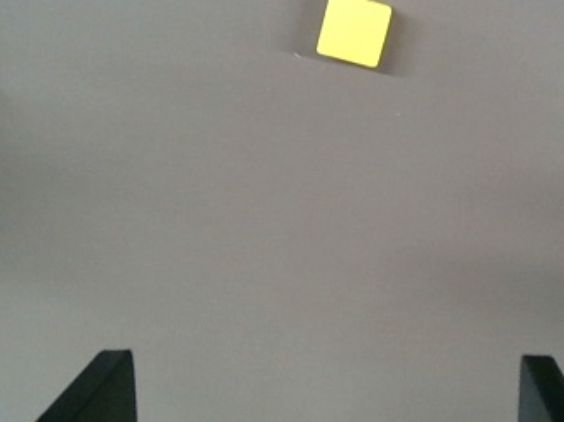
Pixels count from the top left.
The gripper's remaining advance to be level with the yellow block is 366 mm.
